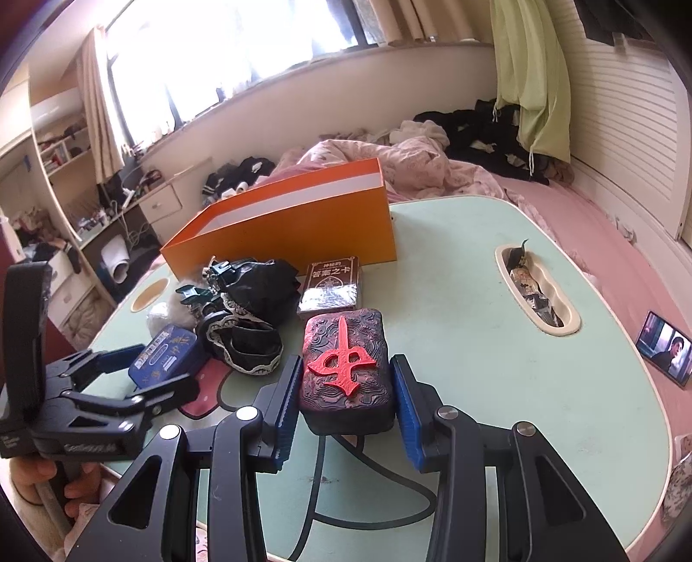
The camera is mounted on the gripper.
(1) To grasp the dark carved block near 347,397, what opening width is needed?
Solution: About 0.036 metres.
(2) the depth at the dark carved block near 347,397?
Solution: About 0.095 metres.
